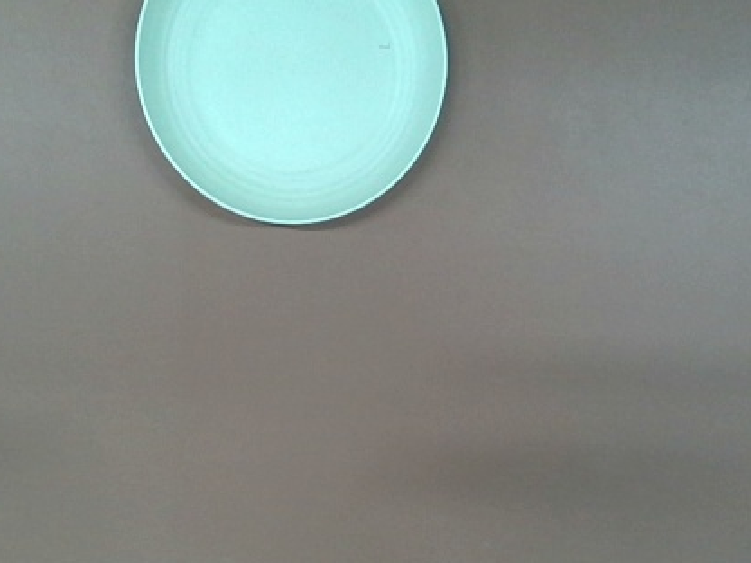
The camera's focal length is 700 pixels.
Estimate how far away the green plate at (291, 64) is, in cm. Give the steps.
Actual size ≈ 22.6 cm
Edges: (136, 69), (446, 69)
Size in the image = 446 − 136 = 310 px
Distance = focal length × actual size ÷ size in the image = 700 × 22.6 ÷ 310 = 51.0 cm
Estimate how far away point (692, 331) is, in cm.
57.1
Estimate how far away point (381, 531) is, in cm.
60.5
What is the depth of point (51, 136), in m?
0.53
